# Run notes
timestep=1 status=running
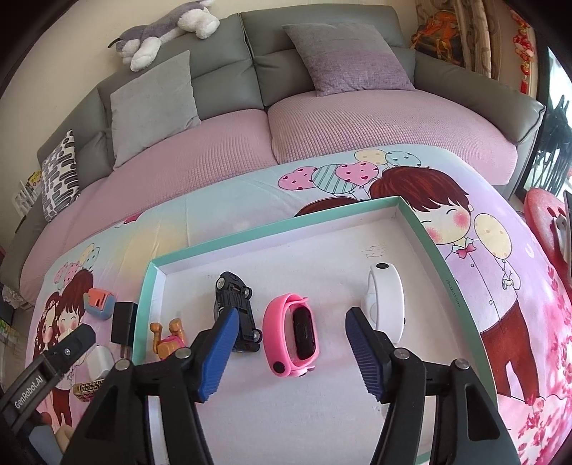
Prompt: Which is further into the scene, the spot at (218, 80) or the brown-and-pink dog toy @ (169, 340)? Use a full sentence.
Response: Of the spot at (218, 80) and the brown-and-pink dog toy @ (169, 340), the one with the larger depth is the spot at (218, 80).

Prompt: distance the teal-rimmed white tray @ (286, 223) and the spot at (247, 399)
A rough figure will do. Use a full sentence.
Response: The vector from the teal-rimmed white tray @ (286, 223) to the spot at (247, 399) has a length of 17 centimeters.

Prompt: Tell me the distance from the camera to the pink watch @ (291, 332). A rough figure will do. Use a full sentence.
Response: From the look of it, the pink watch @ (291, 332) is 16 centimeters from the camera.

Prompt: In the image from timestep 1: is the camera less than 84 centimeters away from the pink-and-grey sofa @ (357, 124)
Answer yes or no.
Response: yes

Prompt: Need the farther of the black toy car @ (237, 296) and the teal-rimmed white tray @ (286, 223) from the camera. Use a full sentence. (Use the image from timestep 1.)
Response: Of the black toy car @ (237, 296) and the teal-rimmed white tray @ (286, 223), the one sitting further away is the teal-rimmed white tray.

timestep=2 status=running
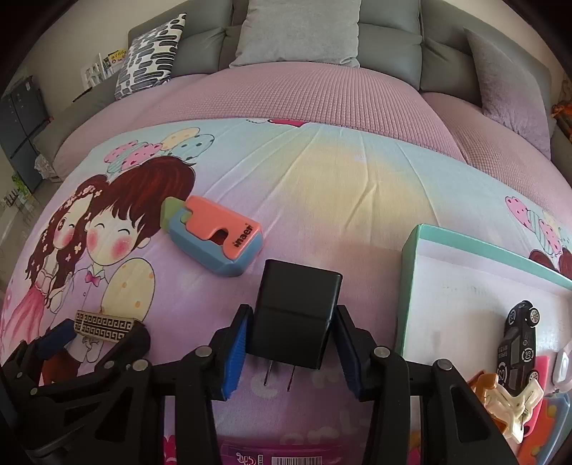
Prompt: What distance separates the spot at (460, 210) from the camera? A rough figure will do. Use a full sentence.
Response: The distance between the lens and the spot at (460, 210) is 16 centimeters.

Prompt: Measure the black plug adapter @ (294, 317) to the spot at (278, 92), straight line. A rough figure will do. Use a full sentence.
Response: The spot at (278, 92) lies at a distance from the black plug adapter @ (294, 317) of about 39 centimeters.

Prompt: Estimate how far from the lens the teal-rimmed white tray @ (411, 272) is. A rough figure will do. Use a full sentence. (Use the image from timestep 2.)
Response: The camera's distance to the teal-rimmed white tray @ (411, 272) comes out to 11 centimeters.

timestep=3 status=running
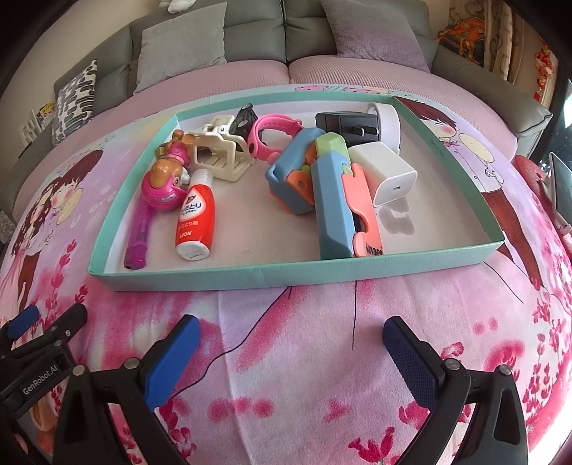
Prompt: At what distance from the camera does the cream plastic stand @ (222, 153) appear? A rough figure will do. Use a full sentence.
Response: The cream plastic stand @ (222, 153) lies at roughly 16 centimeters from the camera.

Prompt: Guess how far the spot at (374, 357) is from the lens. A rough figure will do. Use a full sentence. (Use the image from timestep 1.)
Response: The picture puts the spot at (374, 357) at a depth of 7 centimeters.

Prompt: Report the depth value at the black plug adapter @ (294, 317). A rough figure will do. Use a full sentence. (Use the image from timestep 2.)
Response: The depth of the black plug adapter @ (294, 317) is 10 centimeters.

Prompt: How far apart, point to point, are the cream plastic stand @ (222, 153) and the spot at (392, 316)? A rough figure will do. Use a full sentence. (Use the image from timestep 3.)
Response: The direct distance between the cream plastic stand @ (222, 153) and the spot at (392, 316) works out to 17 centimeters.

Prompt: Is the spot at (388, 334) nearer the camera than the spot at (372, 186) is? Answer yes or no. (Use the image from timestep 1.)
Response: yes

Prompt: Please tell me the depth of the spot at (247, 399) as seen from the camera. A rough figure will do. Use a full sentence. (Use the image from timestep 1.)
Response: The distance between the lens and the spot at (247, 399) is 15 centimeters.

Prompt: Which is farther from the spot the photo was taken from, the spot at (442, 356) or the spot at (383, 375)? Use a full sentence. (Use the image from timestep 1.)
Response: Ranking the spot at (442, 356) and the spot at (383, 375) by depth, the farther comes out as the spot at (442, 356).

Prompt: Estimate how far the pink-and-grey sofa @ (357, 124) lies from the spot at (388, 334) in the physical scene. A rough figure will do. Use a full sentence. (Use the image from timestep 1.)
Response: Taking depth into account, the spot at (388, 334) and the pink-and-grey sofa @ (357, 124) are 44 centimeters apart.

